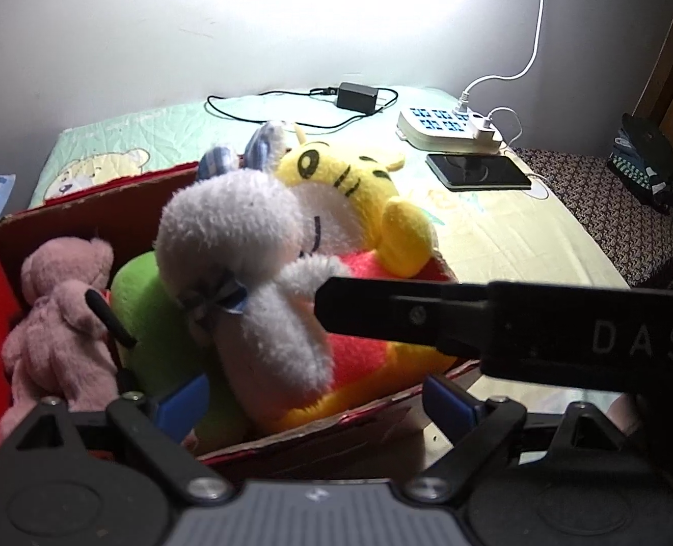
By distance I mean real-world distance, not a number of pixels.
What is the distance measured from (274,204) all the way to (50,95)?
0.575 metres

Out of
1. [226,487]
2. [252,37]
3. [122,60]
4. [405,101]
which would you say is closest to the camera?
[226,487]

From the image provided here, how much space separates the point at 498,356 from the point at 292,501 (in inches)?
1.75

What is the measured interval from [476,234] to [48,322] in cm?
43.4

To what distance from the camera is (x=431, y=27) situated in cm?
61.0

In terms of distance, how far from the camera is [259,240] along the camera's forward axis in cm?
16.4

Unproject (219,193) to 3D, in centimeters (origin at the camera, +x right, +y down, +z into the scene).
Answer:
(-5.2, -3.6, 16.3)

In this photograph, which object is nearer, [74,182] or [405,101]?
[74,182]

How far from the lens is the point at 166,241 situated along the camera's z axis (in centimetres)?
16.1

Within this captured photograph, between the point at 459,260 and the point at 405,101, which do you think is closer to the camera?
the point at 459,260

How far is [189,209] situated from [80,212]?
12.2 centimetres

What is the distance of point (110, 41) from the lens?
428mm

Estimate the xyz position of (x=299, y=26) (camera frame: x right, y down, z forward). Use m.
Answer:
(-0.057, -0.417, 0.540)

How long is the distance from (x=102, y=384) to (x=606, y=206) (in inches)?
42.22

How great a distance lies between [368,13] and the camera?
55.6 centimetres

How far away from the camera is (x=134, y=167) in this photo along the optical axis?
0.440m

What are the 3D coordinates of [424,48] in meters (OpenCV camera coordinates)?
(0.178, -0.447, 0.644)

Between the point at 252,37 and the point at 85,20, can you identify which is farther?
the point at 252,37

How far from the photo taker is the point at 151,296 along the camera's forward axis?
188mm

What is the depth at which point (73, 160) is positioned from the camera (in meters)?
0.442

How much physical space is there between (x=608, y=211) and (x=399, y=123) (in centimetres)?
65.0

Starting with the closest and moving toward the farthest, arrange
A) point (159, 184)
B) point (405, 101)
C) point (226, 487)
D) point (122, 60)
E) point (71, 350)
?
point (226, 487)
point (71, 350)
point (159, 184)
point (122, 60)
point (405, 101)

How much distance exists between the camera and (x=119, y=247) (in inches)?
9.66
